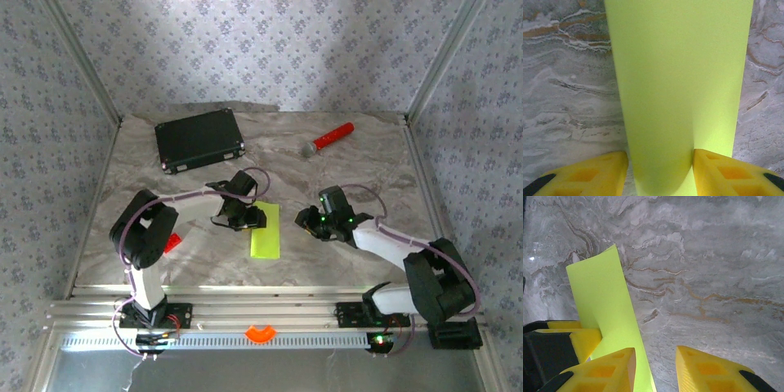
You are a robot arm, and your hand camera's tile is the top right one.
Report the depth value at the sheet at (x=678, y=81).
Around 78 mm.
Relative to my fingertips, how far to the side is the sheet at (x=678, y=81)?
Looks like 10 mm to the right.
